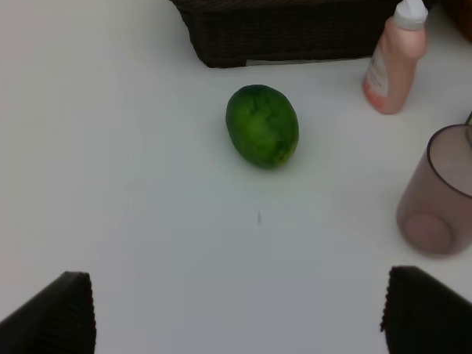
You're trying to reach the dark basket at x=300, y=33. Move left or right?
right

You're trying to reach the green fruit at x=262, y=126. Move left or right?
right

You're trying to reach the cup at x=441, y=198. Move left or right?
right

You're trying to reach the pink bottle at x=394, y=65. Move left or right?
right

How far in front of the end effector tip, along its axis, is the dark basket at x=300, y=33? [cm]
40.9 centimetres

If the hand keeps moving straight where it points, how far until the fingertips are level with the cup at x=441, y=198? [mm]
199 millimetres

